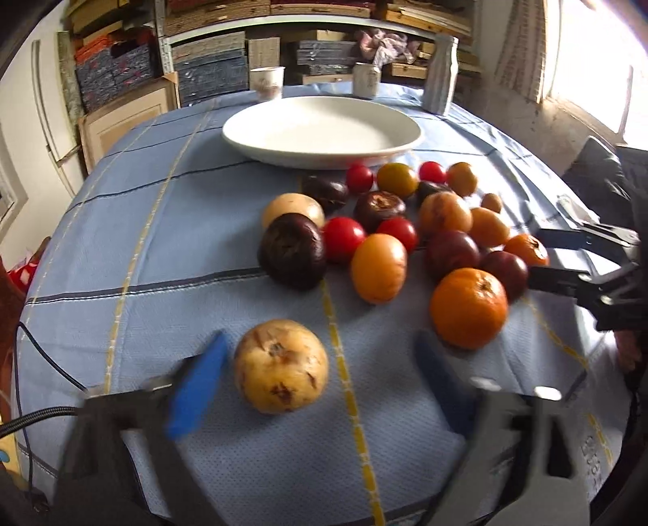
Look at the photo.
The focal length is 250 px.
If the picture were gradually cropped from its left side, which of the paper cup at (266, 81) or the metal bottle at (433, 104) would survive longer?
the metal bottle
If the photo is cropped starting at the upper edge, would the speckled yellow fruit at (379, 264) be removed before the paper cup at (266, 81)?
no
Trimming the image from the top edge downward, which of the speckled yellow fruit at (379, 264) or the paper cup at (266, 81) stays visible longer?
the speckled yellow fruit
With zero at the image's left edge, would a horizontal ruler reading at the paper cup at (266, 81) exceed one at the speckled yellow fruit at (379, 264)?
no
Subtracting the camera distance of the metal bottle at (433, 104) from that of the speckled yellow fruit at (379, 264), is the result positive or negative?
negative
